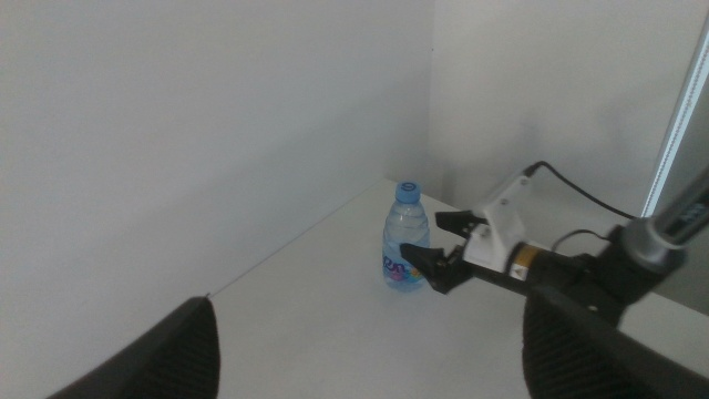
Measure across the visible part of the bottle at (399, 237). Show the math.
Physical size ≈ 6.2 cm
Endpoints: (382, 237), (429, 237)
Size in pixels = 429 - 382 = 47 px
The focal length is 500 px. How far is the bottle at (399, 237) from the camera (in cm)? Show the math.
Distance from the camera = focal length × physical size / size in pixels = 500 × 6.2 / 47 = 66.0 cm
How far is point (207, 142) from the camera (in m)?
0.640
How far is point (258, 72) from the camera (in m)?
0.654
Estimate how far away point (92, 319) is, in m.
0.625
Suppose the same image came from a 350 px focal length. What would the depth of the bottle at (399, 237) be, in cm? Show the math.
Distance from the camera = focal length × physical size / size in pixels = 350 × 6.2 / 47 = 46.2 cm
